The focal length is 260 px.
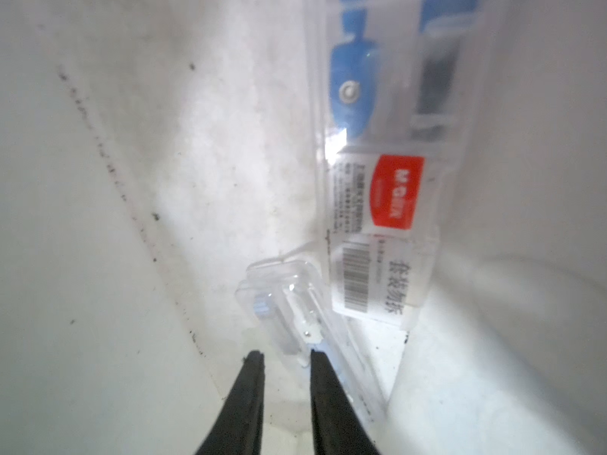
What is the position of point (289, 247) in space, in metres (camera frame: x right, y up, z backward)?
(-0.007, -0.009, -0.125)

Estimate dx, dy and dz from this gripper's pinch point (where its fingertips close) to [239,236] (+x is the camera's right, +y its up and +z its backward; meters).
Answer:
(-0.025, 0.045, -0.024)

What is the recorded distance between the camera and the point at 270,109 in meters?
0.081

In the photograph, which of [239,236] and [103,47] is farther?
[239,236]

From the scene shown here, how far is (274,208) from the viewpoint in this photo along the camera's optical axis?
0.349ft

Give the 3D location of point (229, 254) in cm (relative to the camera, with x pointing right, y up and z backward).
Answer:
(-3.9, -1.3, -12.9)

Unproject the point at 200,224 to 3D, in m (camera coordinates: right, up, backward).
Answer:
(-0.049, 0.001, -0.118)

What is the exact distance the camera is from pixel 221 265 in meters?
0.135

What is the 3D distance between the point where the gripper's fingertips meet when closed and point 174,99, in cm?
9.9

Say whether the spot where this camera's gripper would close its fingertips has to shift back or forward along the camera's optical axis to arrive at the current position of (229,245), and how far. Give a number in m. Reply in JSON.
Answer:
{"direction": "forward", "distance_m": 0.029}

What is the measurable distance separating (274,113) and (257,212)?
0.137 feet

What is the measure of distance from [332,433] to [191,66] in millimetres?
103

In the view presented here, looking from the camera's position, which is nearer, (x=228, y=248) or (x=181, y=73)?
(x=181, y=73)

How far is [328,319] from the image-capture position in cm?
14.5

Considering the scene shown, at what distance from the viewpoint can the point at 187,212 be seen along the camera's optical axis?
0.116 meters

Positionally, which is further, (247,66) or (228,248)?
(228,248)

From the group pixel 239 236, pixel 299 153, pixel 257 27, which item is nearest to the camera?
pixel 257 27

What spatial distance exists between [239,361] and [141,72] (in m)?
0.174

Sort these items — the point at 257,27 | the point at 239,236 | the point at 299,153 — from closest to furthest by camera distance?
the point at 257,27 → the point at 299,153 → the point at 239,236

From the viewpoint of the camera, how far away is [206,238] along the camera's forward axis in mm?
123

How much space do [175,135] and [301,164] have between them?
0.049 meters

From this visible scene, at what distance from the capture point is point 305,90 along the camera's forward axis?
75 millimetres

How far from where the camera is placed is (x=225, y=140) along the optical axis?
90 millimetres

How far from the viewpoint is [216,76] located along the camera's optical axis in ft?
0.253

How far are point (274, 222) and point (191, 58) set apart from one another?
6.2 cm
